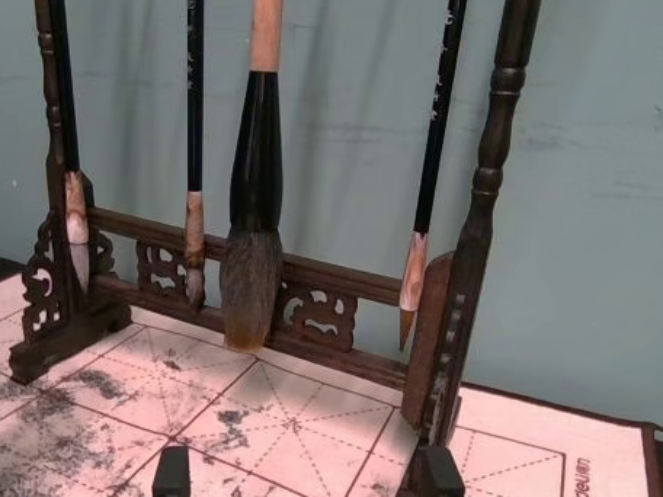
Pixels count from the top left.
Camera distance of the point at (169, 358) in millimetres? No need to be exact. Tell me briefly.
Somewhere near 385 millimetres.
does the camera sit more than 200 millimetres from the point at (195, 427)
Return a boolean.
true
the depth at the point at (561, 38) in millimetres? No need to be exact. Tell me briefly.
Around 324 millimetres.
